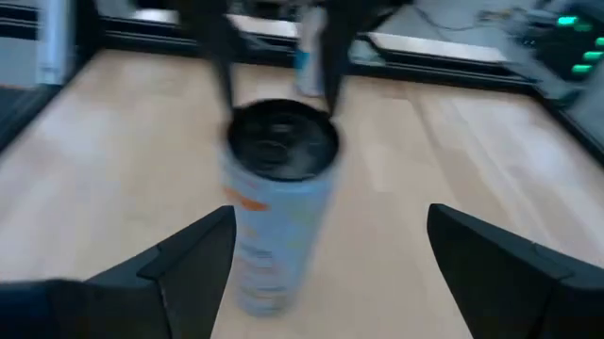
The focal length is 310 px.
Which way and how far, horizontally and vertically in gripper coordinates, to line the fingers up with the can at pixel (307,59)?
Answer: The gripper should go 0.2 centimetres to the left and 4.7 centimetres up.
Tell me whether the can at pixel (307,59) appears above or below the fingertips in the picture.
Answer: In the picture, the can at pixel (307,59) is above the fingertips.
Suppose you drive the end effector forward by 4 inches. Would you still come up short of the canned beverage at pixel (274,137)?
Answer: nope
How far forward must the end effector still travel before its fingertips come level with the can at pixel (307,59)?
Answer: Looks like 33.4 centimetres.
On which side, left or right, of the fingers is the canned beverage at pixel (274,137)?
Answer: Should be left.
